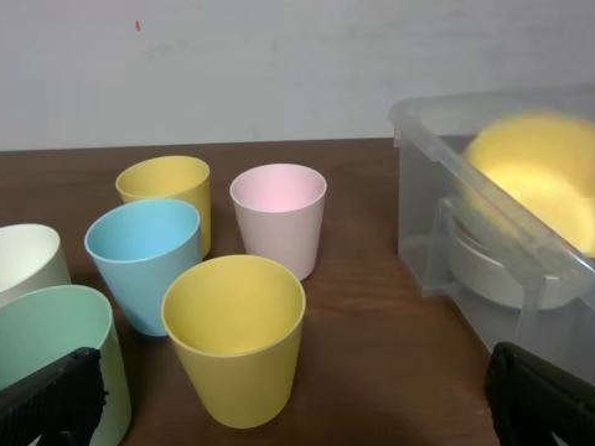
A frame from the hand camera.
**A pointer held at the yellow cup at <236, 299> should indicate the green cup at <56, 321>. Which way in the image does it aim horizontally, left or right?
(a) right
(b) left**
(b) left

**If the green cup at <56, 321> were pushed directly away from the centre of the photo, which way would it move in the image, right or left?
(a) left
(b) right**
(a) left

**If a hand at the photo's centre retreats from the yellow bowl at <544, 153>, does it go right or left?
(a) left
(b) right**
(a) left

